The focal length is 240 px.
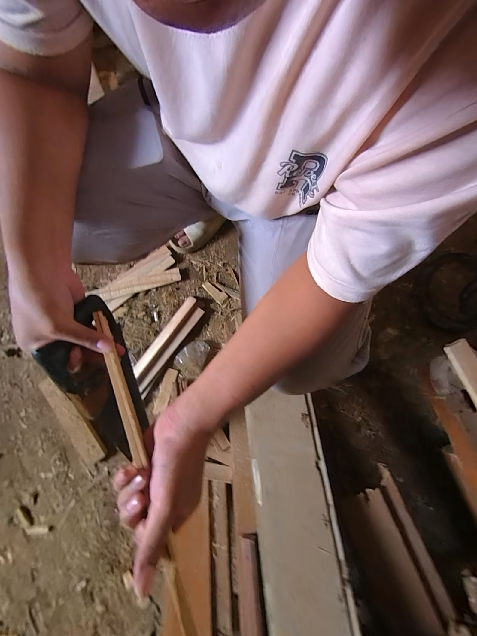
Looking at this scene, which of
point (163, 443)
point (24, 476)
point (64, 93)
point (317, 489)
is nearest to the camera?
point (163, 443)

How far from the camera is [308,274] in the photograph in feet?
0.959

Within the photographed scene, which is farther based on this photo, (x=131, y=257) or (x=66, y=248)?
(x=131, y=257)

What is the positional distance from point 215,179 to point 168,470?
36.4 centimetres

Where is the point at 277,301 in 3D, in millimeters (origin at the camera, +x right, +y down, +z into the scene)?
(49, -20, 300)

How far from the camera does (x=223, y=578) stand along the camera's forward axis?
0.478 metres

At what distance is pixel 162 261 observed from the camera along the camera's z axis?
713 mm

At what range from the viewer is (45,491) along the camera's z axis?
0.610m

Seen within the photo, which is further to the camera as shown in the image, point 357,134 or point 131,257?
point 131,257

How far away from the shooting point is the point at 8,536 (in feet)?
1.922

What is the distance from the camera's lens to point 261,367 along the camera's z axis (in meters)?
0.282

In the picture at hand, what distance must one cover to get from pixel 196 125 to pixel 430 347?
898 millimetres

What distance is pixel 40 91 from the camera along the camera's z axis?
284mm

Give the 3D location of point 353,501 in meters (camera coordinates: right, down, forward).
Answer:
(0.263, 0.420, 0.555)

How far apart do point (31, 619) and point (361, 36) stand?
1096mm

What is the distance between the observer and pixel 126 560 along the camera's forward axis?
585mm

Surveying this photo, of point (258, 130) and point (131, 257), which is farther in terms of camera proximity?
point (131, 257)

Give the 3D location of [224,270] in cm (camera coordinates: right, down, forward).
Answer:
(-4.3, -14.4, 73.4)

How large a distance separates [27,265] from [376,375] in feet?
2.564

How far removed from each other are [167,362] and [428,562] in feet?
2.167

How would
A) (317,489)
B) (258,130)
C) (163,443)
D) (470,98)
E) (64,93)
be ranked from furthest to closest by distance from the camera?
(317,489) > (64,93) > (163,443) > (258,130) > (470,98)

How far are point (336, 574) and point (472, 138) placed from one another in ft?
1.831

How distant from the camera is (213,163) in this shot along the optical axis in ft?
1.092
